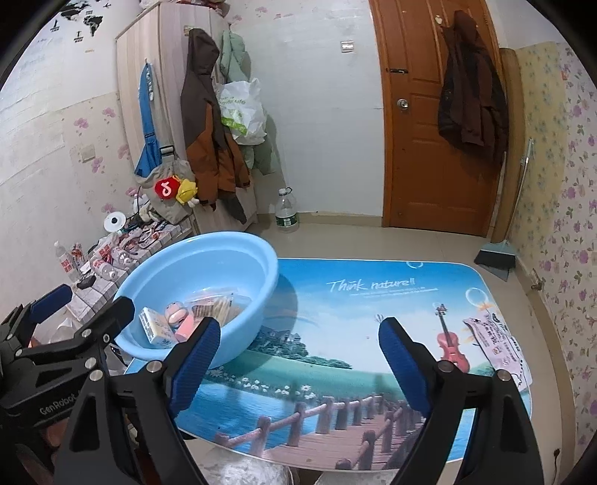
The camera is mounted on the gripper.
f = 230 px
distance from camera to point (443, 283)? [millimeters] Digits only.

354

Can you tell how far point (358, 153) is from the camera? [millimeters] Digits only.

1399

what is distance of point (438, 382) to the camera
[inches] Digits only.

2.4

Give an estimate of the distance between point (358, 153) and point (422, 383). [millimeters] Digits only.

1565

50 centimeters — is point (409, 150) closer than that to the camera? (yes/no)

No

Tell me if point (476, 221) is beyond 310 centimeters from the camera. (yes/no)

No

